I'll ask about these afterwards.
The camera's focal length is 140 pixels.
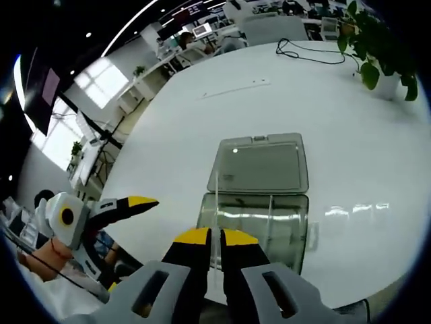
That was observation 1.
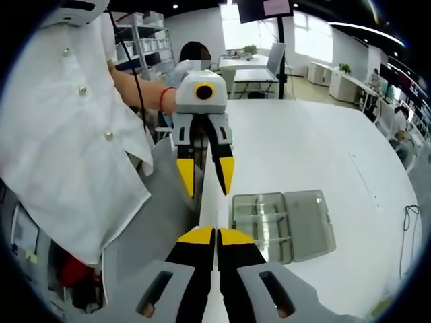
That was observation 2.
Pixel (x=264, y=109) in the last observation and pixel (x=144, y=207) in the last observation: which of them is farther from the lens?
pixel (x=264, y=109) in the last observation
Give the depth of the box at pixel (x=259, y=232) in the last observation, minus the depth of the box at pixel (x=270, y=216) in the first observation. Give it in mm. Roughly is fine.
77
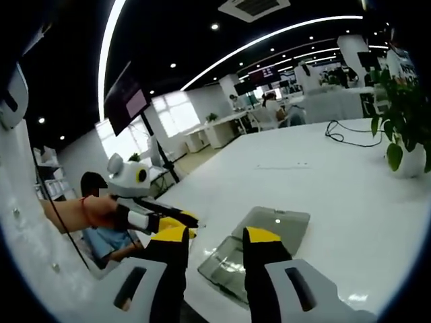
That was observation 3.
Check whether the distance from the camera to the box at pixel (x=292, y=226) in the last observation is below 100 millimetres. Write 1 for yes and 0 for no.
0
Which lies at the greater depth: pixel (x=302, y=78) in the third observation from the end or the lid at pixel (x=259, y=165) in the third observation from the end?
pixel (x=302, y=78) in the third observation from the end
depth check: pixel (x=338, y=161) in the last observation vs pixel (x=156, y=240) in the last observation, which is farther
pixel (x=338, y=161) in the last observation
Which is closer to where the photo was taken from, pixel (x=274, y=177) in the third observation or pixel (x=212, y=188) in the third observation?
pixel (x=274, y=177) in the third observation
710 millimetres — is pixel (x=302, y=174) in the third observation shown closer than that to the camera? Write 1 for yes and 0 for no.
1
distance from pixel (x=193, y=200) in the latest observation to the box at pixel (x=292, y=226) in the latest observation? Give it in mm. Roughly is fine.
454
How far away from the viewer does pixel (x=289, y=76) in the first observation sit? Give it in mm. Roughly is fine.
368
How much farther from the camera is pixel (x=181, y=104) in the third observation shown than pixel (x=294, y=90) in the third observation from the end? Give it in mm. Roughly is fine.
5144
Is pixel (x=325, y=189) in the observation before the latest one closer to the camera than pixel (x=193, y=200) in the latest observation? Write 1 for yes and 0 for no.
1
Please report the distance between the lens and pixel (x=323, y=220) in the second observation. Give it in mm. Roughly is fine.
247
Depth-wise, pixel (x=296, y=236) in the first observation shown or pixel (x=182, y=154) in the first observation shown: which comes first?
pixel (x=296, y=236) in the first observation shown
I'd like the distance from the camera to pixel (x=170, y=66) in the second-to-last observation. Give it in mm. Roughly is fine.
2621
